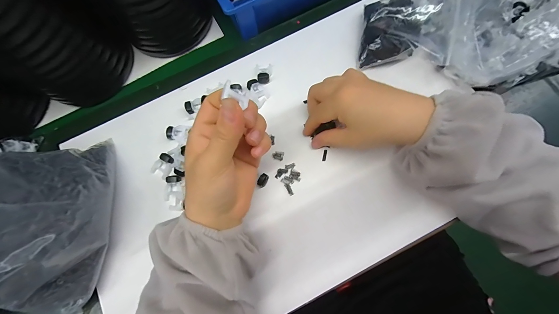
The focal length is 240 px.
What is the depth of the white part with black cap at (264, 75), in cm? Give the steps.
Edges: (268, 64), (268, 82)
Physical size ≈ 2.5 cm
Size in the image = 82 - 64 = 18 px
Depth = focal length × physical size / size in the image = 240 × 2.5 / 18 = 33.3 cm
